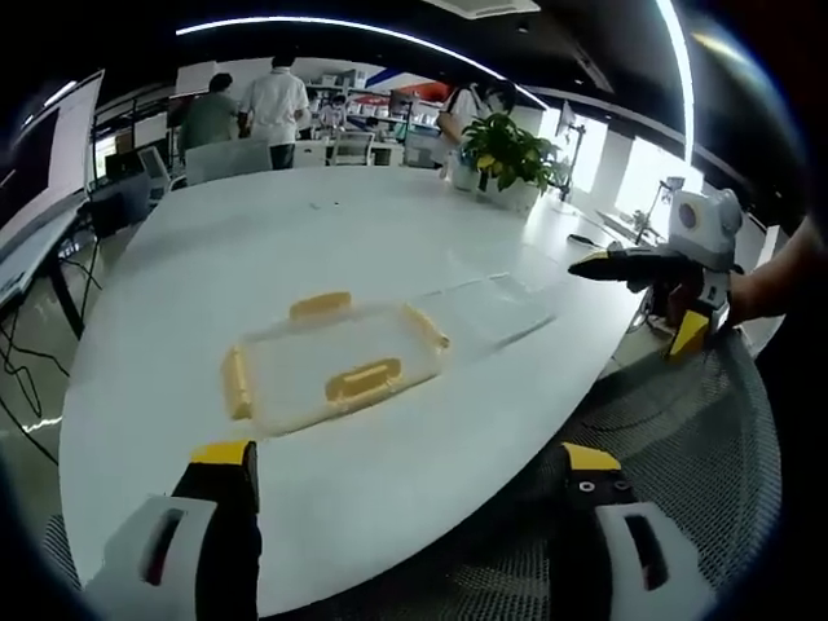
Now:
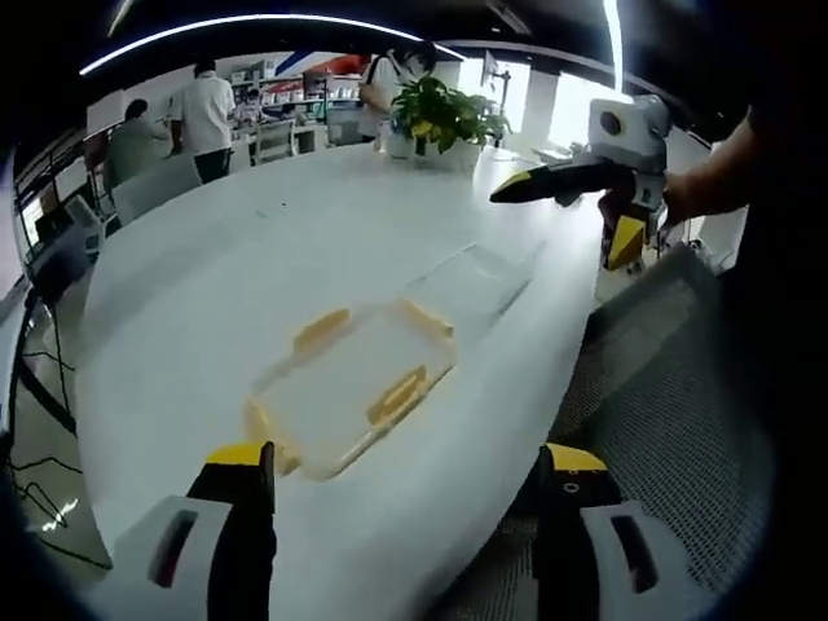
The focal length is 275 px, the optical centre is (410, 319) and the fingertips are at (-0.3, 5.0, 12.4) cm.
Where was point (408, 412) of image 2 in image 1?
[374, 402]
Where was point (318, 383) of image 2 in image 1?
[301, 352]
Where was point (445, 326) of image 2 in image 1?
[441, 336]
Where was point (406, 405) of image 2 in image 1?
[373, 394]
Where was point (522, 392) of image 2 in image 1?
[502, 420]
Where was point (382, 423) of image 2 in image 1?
[339, 402]
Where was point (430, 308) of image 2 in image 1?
[435, 318]
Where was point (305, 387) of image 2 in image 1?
[288, 352]
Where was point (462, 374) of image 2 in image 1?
[445, 384]
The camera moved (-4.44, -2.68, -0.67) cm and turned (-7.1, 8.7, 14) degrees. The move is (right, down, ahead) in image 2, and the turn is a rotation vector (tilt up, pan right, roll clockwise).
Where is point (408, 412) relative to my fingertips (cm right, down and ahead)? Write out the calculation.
Match in image 1: (374, 402)
Lens distortion: small
With the camera's turn undone = (374, 402) rotated by (7.1, -8.7, -14) degrees = (350, 379)
Shift in x = 350 - 408 = -58 px
Pixels from centre = 350 - 410 = -60 px
Depth = (focal length · move right - pixels from centre · move ahead) / shift = (275 · (-4.44) - (-60) · (-0.67)) / (-58) = (-1221 - 40.2) / (-58) = -1261.2 / (-58) = 21.7 cm
Right of the camera ≈ -0.2 cm
Down from the camera ≈ 7.6 cm
Offset = (right, down, depth) - fingertips = (-0.2, 7.6, 21.7) - (-0.3, 5.0, 12.4) = (0.1, 2.6, 9.3) cm
Between the fingers? no
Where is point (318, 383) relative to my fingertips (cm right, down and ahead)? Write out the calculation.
Match in image 1: (301, 352)
Lens distortion: small
With the camera's turn undone = (301, 352) rotated by (7.1, -8.7, -14) degrees = (260, 351)
Shift in x = 260 - 318 = -58 px
Pixels from centre = 260 - 410 = -150 px
Depth = (focal length · move right - pixels from centre · move ahead) / shift = (275 · (-4.44) - (-150) · (-0.67)) / (-58) = (-1221 - 100.5) / (-58) = -1321.5 / (-58) = 22.8 cm
Right of the camera ≈ -8.1 cm
Down from the camera ≈ 5.7 cm
Offset = (right, down, depth) - fingertips = (-8.1, 5.7, 22.8) - (-0.3, 5.0, 12.4) = (-7.8, 0.7, 10.4) cm
Between the fingers? no
